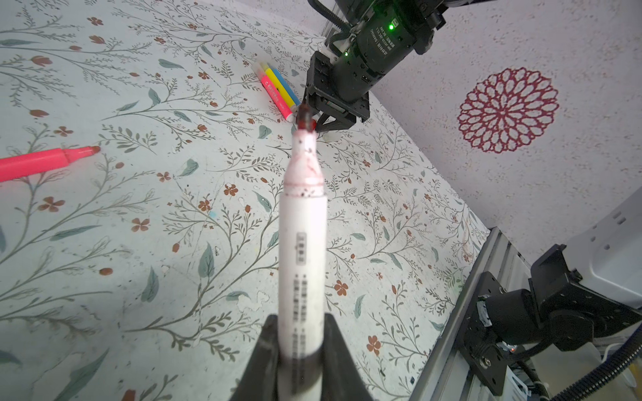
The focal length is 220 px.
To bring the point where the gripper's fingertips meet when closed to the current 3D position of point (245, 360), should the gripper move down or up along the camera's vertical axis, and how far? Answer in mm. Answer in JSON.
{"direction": "down", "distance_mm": 75}

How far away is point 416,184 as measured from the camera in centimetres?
49.1

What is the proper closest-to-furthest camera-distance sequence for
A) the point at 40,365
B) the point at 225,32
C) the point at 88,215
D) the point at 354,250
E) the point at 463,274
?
the point at 40,365
the point at 88,215
the point at 354,250
the point at 463,274
the point at 225,32

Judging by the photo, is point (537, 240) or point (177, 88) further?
point (537, 240)

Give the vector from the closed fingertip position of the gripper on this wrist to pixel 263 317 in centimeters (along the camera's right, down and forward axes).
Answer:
(-3.5, 5.3, 11.6)

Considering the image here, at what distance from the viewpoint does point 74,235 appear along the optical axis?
0.177 m

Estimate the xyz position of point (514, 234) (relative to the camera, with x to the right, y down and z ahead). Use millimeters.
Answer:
(519, 83, 548)

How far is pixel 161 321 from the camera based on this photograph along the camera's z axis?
175mm

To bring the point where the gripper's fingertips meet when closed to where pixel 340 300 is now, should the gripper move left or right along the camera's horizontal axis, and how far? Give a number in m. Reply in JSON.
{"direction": "right", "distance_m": 0.045}

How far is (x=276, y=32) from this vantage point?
570 millimetres

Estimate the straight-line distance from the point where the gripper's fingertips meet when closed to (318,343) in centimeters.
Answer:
2.4

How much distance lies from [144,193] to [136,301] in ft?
0.307

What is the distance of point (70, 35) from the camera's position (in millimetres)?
274

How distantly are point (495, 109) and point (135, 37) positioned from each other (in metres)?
0.716

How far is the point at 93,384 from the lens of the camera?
14.3cm

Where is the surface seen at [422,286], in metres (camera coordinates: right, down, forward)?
(0.178, 0.122, 0.332)

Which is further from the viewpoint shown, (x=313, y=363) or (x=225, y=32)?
(x=225, y=32)

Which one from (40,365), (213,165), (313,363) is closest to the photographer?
(313,363)

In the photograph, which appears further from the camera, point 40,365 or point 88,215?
point 88,215

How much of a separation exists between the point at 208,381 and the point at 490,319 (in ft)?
1.256

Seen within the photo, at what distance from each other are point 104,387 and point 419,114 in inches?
29.51

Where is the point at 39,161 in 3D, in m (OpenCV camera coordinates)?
(-0.212, -0.028, 0.181)

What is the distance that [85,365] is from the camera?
14.5cm

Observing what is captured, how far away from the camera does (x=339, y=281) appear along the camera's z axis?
26.8cm

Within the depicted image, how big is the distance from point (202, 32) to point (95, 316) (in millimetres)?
445

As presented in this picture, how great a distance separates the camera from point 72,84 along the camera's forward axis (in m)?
0.242

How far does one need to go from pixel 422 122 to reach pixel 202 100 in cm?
57.8
